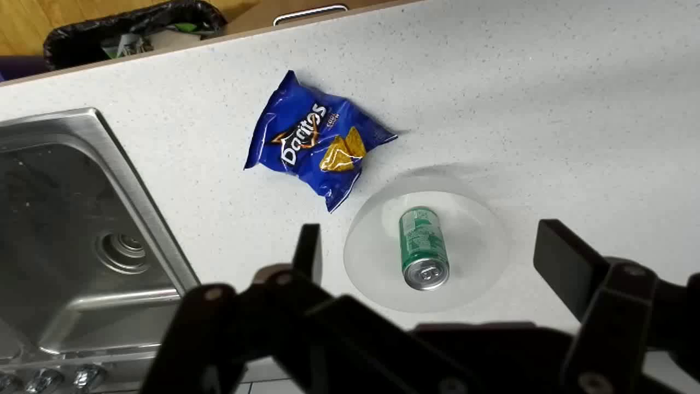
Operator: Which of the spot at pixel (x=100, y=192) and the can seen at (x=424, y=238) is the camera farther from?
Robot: Looks like the spot at pixel (x=100, y=192).
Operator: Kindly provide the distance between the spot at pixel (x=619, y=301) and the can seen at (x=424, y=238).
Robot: Approximately 39.9 cm.
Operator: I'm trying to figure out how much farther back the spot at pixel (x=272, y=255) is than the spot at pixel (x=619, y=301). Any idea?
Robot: I'd say 51.9 cm.
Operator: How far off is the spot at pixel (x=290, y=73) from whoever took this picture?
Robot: Depth: 42.9 cm.
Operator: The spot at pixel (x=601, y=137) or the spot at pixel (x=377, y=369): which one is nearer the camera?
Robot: Going with the spot at pixel (x=377, y=369).
